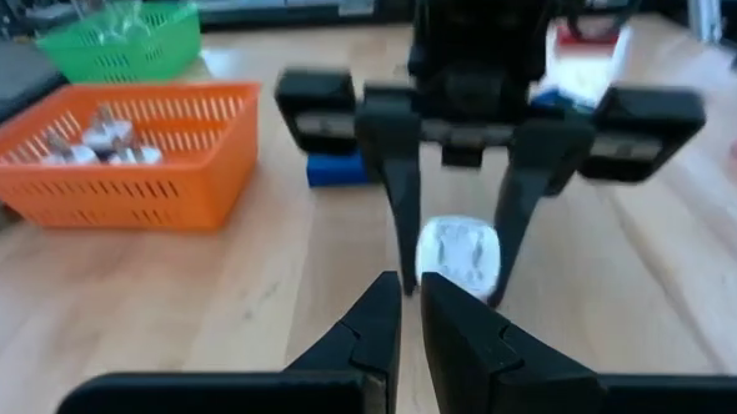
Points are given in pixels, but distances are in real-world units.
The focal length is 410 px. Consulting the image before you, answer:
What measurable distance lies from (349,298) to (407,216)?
0.07 metres

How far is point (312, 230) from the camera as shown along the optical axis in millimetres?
249

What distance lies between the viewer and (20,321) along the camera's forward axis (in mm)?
206

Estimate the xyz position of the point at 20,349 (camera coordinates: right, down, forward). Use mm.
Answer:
(-168, 69, 193)

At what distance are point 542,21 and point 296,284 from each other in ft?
0.55

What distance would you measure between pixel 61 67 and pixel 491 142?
17.70 inches

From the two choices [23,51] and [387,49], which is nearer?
[387,49]

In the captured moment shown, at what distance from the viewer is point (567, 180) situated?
0.18m

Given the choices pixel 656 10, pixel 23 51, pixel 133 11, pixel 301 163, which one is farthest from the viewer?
pixel 23 51

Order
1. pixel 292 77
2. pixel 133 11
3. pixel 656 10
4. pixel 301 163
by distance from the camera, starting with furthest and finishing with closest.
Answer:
pixel 656 10 → pixel 133 11 → pixel 301 163 → pixel 292 77

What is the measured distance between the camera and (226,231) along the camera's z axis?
9.93 inches

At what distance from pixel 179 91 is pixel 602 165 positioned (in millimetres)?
280

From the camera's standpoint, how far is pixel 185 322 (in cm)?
20.0

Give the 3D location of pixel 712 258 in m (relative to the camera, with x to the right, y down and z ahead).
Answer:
(0.186, 0.028, 0.214)

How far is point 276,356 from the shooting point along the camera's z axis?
7.22 inches

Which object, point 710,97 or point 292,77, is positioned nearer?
point 292,77

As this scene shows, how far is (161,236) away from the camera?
25.2 centimetres

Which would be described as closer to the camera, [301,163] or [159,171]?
[159,171]

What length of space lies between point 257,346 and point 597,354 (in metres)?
0.15

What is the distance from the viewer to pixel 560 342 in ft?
0.59

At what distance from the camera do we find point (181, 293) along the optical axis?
0.21 m

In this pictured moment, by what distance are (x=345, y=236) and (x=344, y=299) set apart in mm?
48

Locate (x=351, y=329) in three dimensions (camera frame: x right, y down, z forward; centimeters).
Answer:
(-0.3, 2.2, 7.1)
